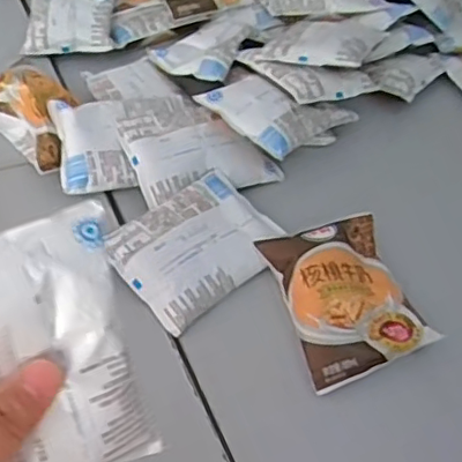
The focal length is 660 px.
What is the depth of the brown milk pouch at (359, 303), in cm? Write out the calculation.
Endpoints: (320, 225), (379, 368)
True size ≈ 11.3 cm
Apparent size = √((379 − 320)² + (368 − 225)²) = 155 px
Distance = focal length × true size ÷ apparent size = 660 × 11.3 ÷ 155 = 48.1 cm
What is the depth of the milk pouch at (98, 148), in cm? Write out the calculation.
Endpoints: (86, 103), (101, 193)
True size ≈ 7.8 cm
Apparent size = √((101 − 86)² + (193 − 103)²) = 91 px
Distance = focal length × true size ÷ apparent size = 660 × 7.8 ÷ 91 = 56.6 cm
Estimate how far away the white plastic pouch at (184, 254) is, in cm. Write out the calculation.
Endpoints: (134, 293), (251, 203)
True size ≈ 11.4 cm
Apparent size = √((251 − 134)² + (293 − 203)²) = 148 px
Distance = focal length × true size ÷ apparent size = 660 × 11.4 ÷ 148 = 50.8 cm
